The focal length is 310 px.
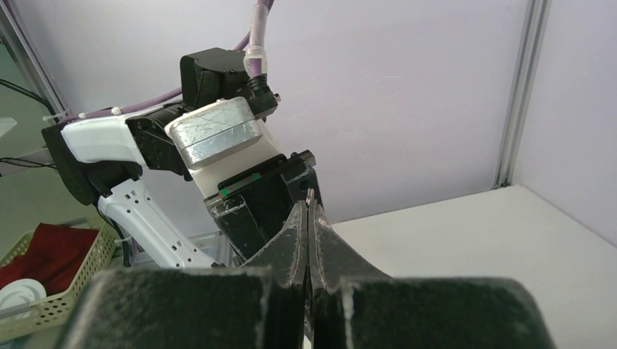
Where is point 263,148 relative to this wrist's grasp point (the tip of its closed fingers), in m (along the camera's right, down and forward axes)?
(-0.030, -0.034, 0.059)

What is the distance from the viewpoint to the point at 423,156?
835 mm

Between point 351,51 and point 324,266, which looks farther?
point 351,51

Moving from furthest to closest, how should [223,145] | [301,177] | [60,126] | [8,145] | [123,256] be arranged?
1. [123,256]
2. [8,145]
3. [60,126]
4. [301,177]
5. [223,145]

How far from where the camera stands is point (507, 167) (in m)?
0.875

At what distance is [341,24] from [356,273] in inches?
26.24

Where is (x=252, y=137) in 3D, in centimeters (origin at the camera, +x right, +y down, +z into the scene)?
(-3.2, -2.0, 17.2)

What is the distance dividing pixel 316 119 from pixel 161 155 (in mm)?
478

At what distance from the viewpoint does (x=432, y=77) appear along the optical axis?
73.6 centimetres

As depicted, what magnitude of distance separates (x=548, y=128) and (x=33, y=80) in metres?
1.090

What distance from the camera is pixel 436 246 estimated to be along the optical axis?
2.274ft

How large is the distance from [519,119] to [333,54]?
520 millimetres

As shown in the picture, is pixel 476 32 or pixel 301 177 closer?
pixel 301 177

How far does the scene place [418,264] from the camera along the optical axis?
2.152 ft

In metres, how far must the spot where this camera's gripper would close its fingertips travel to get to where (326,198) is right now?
0.700

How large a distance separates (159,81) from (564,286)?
87.0cm

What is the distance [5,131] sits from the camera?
18.97 inches

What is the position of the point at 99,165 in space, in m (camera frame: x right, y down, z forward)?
(-0.309, -0.013, 0.455)

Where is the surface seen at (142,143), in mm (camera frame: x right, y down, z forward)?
(-167, -31, 309)

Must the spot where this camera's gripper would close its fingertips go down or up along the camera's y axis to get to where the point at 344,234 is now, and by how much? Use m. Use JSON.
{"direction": "down", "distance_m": 0.129}

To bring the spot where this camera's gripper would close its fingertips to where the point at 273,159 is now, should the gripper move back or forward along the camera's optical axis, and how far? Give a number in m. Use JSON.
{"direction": "forward", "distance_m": 0.063}

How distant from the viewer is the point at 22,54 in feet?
1.812

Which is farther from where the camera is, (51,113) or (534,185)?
(534,185)

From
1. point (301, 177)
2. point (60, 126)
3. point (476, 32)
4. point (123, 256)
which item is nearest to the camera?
point (301, 177)

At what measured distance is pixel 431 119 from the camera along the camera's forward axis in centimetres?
78.6

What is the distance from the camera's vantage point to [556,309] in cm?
53.3

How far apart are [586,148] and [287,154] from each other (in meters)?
0.649
